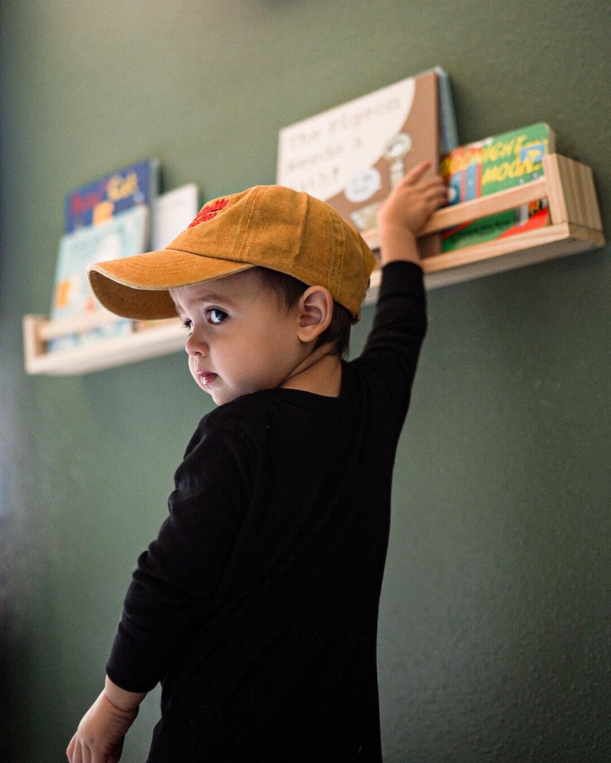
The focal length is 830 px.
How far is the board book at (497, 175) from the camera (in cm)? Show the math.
Edge pixels: (547, 124), (442, 251)
Real size ≈ 24.9 cm
Apparent size = √((547 - 442)² + (251 - 124)²) = 165 px
Depth = focal length · real size / apparent size = 830 · 24.9 / 165 = 125.3 cm
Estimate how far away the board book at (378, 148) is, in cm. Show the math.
Edge pixels: (276, 180), (453, 108)
Real size ≈ 33.0 cm
Apparent size = √((453 - 276)² + (180 - 108)²) = 191 px
Depth = focal length · real size / apparent size = 830 · 33.0 / 191 = 143.4 cm
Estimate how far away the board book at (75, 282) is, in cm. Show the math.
Edge pixels: (146, 206), (49, 351)
Real size ≈ 40.6 cm
Apparent size = √((146 - 49)² + (351 - 206)²) = 174 px
Depth = focal length · real size / apparent size = 830 · 40.6 / 174 = 193.7 cm
